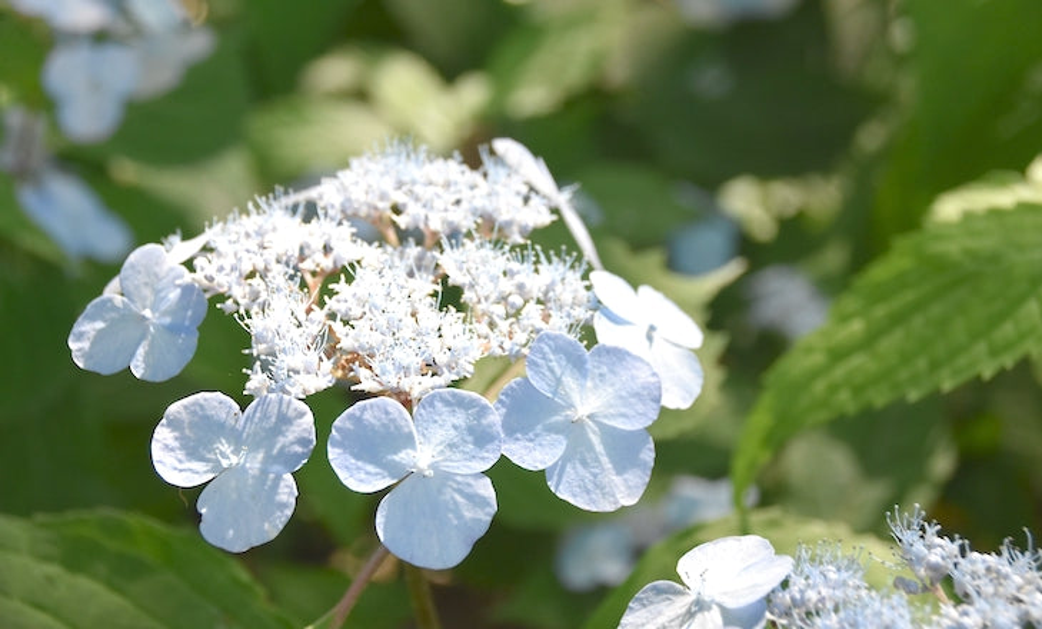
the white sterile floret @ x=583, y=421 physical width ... 28 mm
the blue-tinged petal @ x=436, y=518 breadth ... 17 mm
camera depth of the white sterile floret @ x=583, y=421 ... 269 mm
